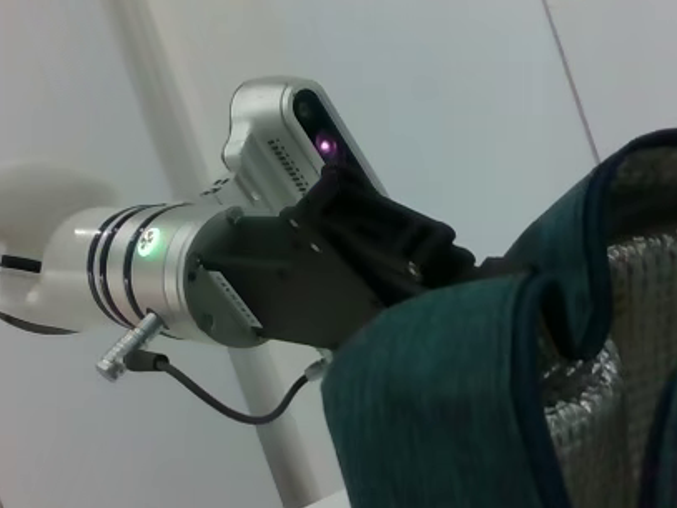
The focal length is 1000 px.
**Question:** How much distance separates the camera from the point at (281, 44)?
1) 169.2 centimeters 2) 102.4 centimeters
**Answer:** 2

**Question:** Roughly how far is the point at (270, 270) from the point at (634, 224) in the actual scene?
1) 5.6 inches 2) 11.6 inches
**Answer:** 1

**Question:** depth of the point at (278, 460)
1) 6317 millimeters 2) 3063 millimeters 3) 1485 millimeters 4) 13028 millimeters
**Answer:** 3

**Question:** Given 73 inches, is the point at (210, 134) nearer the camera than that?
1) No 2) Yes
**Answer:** 2

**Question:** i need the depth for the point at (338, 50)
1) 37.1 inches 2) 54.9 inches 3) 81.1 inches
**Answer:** 1

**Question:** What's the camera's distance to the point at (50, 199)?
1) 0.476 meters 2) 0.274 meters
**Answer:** 1

